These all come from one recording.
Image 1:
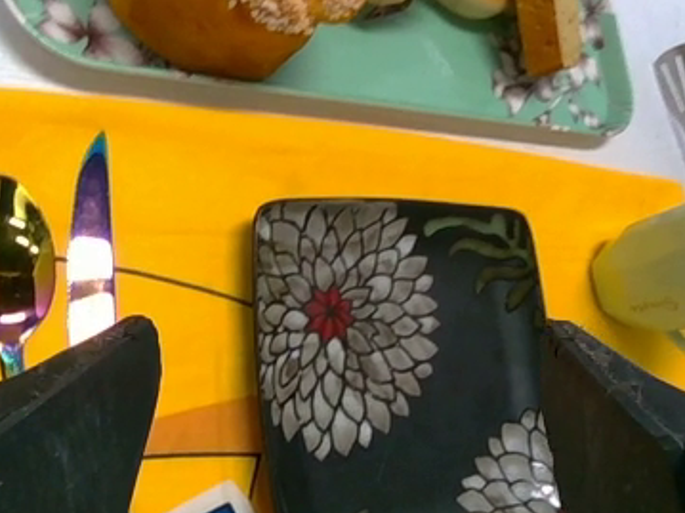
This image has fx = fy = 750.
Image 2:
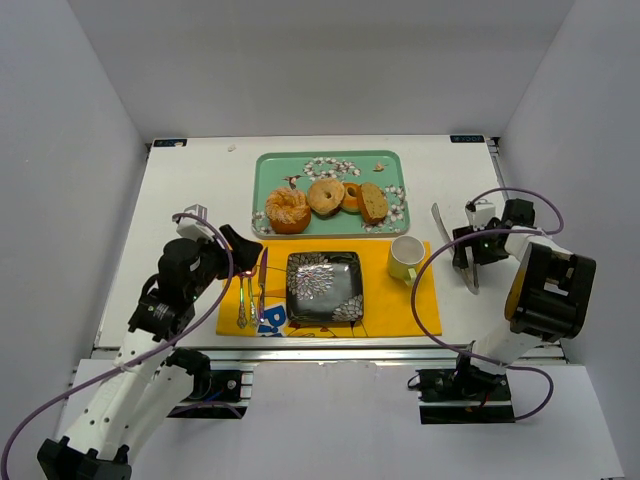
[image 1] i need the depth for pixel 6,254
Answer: 29.2 cm
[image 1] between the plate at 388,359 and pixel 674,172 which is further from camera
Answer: pixel 674,172
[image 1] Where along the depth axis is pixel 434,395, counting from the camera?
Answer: 40.9 cm
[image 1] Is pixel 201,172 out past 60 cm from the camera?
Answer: no
